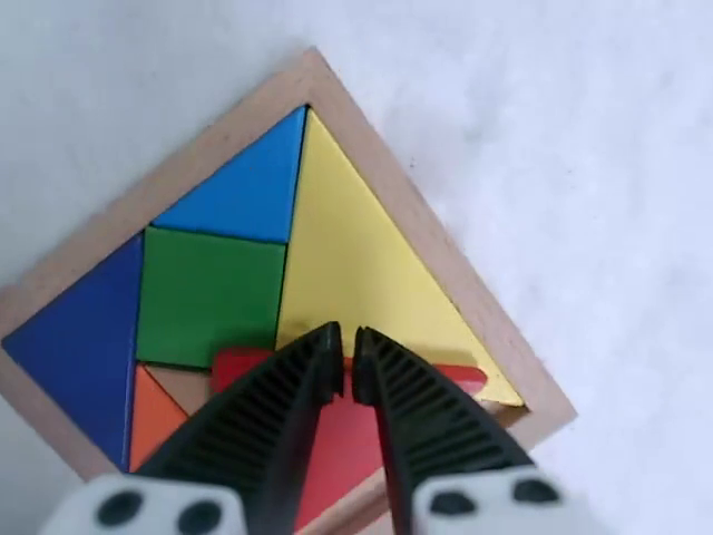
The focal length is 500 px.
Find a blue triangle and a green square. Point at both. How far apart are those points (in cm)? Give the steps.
Blue triangle: pixel (246, 201), depth ~ 12.6 cm
Green square: pixel (212, 289), depth ~ 12.9 cm
Difference across the image ~ 2.4 cm
Depth difference = 12.9 - 12.6 = 0.3 cm
Straight-line distance = sqrt(difference across the image**2 + depth difference**2) = sqrt(2.4**2 + 0.3**2) = 2.4 cm
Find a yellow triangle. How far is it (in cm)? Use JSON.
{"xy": [354, 273], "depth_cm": 13.0}
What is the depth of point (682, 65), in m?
0.130
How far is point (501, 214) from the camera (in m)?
0.136
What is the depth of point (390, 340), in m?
0.117
